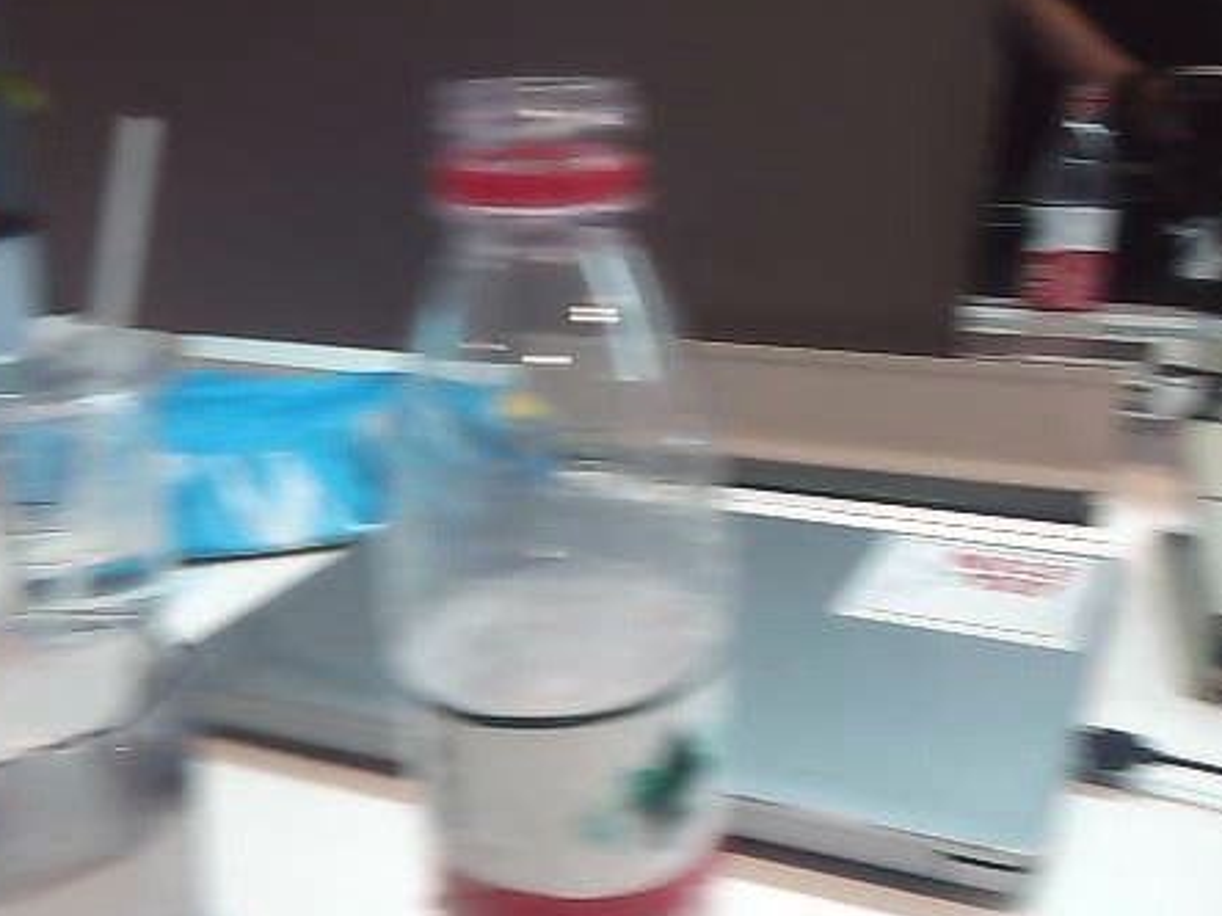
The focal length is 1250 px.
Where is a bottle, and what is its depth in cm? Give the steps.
Location: (561, 558)
Opposite edges: (390, 580), (726, 580)
Size in the image = 726 - 390 = 336 px
True size: about 6.1 cm
Distance from the camera = focal length * true size / size in the image = 1250 * 6.1 / 336 = 22.7 cm
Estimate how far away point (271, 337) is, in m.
0.928
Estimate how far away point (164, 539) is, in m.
0.554
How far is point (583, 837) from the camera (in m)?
0.230
